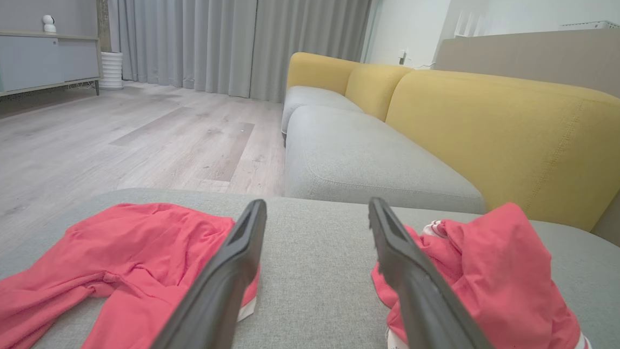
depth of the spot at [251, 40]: 339 centimeters
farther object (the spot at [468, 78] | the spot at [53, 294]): the spot at [468, 78]
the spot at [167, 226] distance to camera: 28 centimeters
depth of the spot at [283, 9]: 330 centimeters
